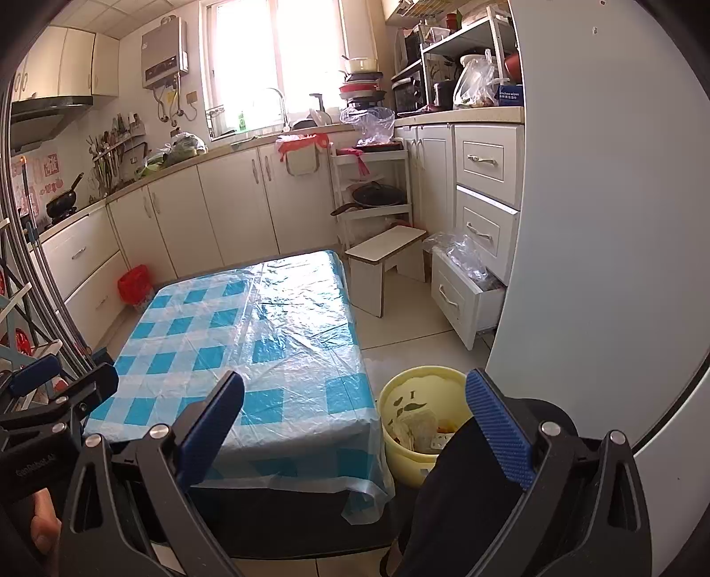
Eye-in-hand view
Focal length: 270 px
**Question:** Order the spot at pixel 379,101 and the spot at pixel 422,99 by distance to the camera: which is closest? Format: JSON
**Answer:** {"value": "spot at pixel 422,99"}

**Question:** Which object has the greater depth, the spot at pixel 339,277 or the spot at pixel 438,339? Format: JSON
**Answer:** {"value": "spot at pixel 438,339"}

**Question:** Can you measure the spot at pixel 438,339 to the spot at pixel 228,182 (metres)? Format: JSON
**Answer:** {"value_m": 1.33}

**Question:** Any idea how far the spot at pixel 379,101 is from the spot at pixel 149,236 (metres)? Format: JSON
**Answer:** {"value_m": 1.73}

